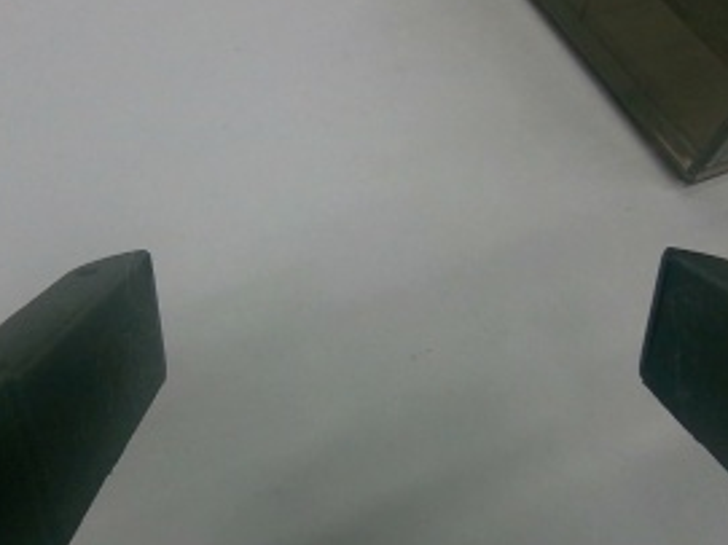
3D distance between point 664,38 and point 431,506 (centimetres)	13
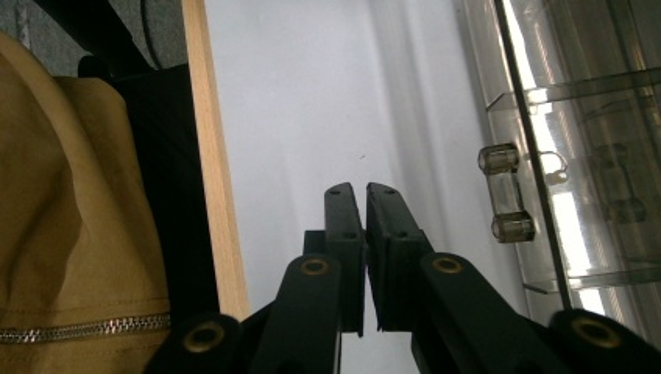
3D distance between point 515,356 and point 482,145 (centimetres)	14
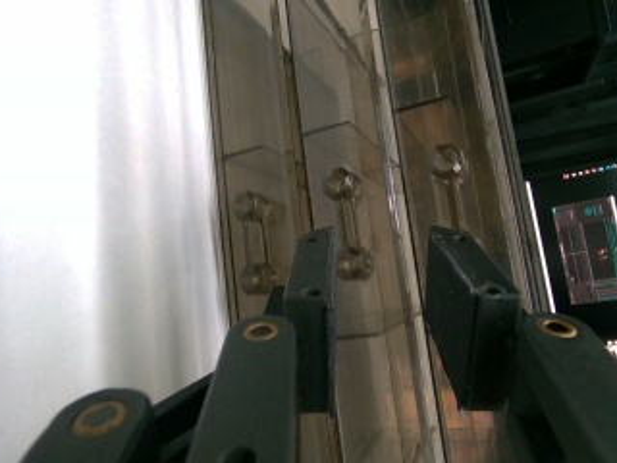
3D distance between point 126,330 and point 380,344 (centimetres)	7
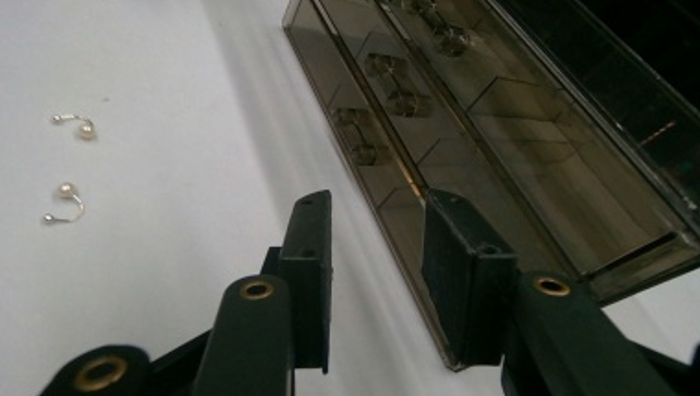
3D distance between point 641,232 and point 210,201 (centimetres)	15
